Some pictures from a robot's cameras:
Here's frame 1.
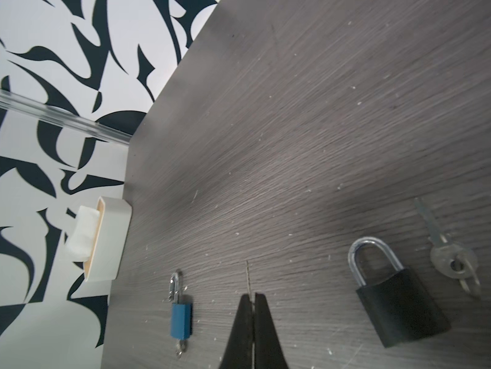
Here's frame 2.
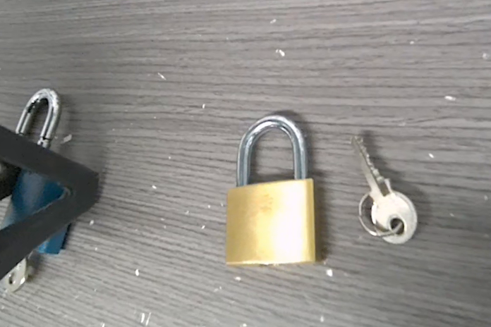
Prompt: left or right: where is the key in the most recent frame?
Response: right

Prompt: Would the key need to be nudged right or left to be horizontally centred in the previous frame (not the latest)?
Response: left

